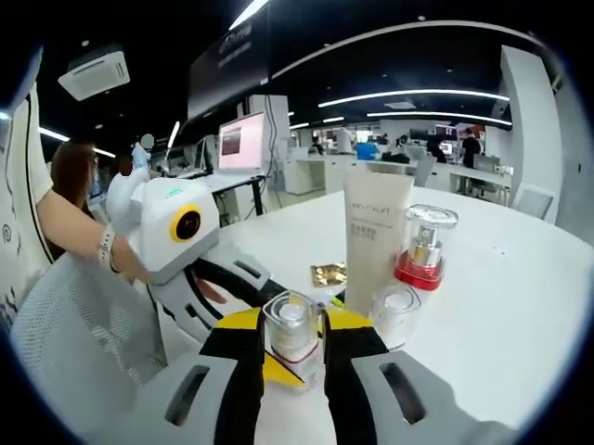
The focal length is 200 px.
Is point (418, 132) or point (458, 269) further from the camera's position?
point (418, 132)

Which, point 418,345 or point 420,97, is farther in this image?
point 420,97

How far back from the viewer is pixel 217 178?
2.462 ft

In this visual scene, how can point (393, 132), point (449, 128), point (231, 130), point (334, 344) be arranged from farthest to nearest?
1. point (393, 132)
2. point (449, 128)
3. point (231, 130)
4. point (334, 344)

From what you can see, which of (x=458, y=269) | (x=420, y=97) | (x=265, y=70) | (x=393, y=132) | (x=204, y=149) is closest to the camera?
(x=458, y=269)

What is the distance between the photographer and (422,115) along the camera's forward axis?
3778 mm

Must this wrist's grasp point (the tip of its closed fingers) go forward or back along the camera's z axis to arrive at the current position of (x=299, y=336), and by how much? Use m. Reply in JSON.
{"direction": "back", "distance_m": 0.020}

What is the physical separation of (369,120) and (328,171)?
10.222 feet

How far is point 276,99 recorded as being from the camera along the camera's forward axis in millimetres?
4111

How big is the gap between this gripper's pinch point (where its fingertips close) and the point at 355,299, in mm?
73

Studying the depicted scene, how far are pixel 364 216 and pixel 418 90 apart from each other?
525.2 centimetres

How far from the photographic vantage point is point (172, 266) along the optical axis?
122 mm

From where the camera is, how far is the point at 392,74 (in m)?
2.883

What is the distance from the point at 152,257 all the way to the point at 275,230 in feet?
1.436

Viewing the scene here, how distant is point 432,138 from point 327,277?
5132mm

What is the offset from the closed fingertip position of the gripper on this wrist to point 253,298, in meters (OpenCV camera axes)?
(-0.045, 0.008, 0.029)

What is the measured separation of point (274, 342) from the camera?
11.2 cm

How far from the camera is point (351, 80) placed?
345.2cm

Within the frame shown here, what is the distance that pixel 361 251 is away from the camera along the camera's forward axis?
0.519 feet

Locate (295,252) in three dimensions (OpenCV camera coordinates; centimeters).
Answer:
(0.4, 6.2, 41.7)

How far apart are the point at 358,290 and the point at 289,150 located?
12.741 ft

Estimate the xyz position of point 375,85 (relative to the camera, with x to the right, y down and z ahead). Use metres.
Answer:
(1.929, -3.267, 3.520)

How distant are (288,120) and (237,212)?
3.301 meters

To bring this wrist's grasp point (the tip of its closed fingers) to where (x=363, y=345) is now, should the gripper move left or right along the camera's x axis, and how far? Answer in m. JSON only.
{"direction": "right", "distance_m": 0.017}

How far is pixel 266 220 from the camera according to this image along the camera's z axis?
2.047 feet

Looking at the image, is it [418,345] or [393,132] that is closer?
[418,345]

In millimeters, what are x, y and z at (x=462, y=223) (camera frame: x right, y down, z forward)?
(520, 1, 440)
